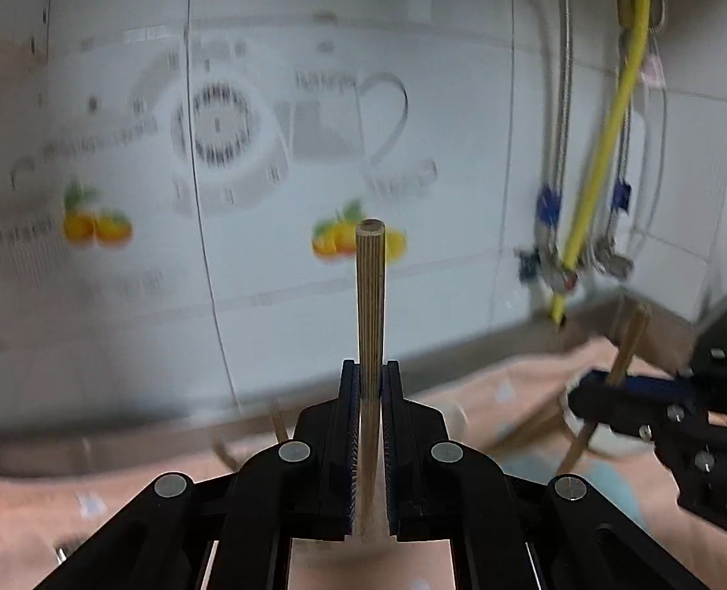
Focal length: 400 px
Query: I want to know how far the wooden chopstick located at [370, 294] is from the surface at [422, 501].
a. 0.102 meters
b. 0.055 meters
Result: b
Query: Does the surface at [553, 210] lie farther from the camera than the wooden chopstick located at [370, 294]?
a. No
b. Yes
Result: b
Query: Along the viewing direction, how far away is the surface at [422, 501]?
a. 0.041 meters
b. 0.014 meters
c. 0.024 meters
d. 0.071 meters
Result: d
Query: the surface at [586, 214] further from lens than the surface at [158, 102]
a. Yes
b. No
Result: a
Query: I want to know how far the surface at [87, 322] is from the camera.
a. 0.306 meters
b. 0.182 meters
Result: a
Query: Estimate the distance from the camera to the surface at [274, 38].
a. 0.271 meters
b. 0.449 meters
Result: a
